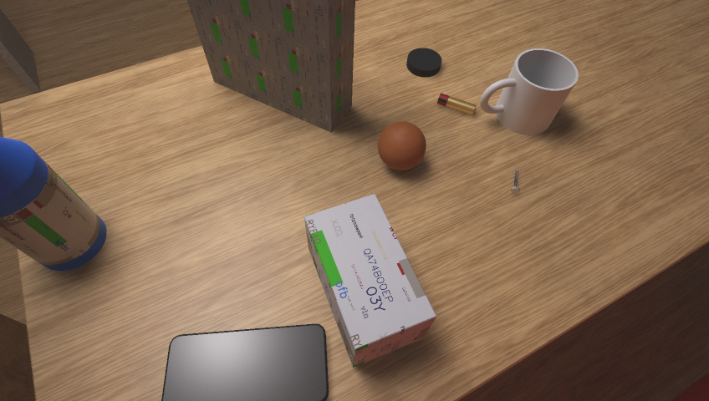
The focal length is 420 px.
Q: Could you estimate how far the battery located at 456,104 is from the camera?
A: 55.1 centimeters.
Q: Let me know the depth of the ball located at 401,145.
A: 46.1 centimeters.
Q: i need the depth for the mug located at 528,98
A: 49.6 centimeters.
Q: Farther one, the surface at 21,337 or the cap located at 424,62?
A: The surface at 21,337.
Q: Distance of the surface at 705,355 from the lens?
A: 119.1 centimeters.
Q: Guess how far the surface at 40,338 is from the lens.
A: 38.9 centimeters.
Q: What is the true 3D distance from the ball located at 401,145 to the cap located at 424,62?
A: 19.5 centimeters.
